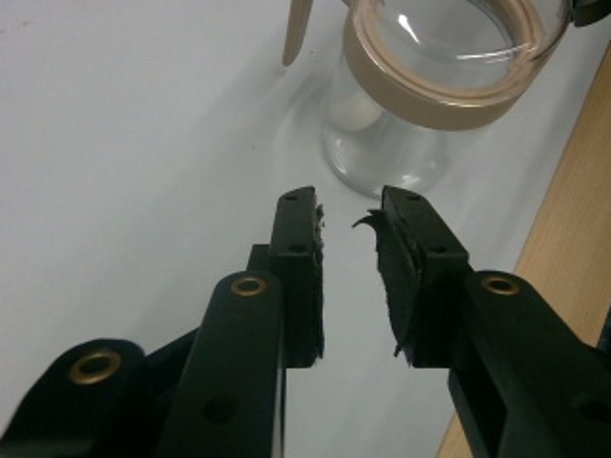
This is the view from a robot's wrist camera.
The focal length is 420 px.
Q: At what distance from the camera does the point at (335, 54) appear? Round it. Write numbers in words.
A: Twenty-six centimetres
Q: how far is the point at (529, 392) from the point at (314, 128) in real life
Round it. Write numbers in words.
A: Twenty-one centimetres
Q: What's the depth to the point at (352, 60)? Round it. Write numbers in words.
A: Sixteen centimetres
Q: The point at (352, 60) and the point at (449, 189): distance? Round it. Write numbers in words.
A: Eleven centimetres
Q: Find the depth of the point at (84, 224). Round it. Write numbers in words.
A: Twenty-one centimetres
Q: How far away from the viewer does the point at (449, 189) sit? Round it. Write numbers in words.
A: Twenty-four centimetres
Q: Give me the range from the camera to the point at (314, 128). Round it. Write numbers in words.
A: Twenty-five centimetres
